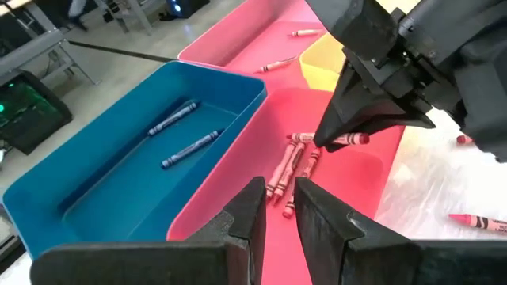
If the pink-red crayon located at x=492, y=225 tows the blue crayon located at x=203, y=139 behind it, which way is the pair heading in the image, left or right?
right
If a robot used the pink-red crayon located at x=492, y=225's position as its estimate of where the blue crayon located at x=203, y=139 is, which way would that estimate be off in the image, left or right?
right
